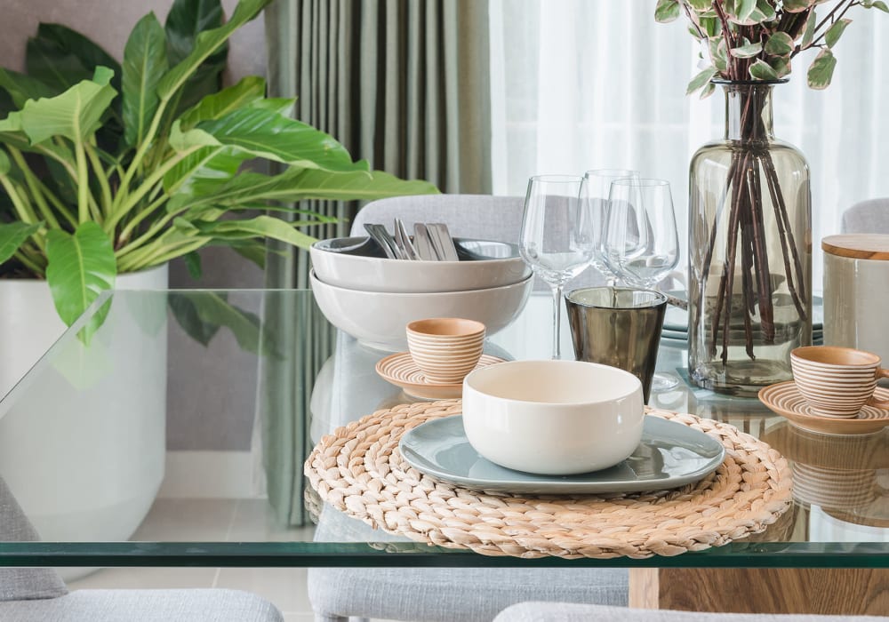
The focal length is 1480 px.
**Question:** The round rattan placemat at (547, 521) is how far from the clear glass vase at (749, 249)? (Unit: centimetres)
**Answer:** Just about 43.5 centimetres.

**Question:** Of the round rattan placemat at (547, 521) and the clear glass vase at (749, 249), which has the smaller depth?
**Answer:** It's the round rattan placemat.

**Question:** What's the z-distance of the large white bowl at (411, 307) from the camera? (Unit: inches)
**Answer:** 61.4 inches, roughly.

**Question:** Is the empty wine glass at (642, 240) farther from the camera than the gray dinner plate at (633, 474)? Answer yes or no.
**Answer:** yes

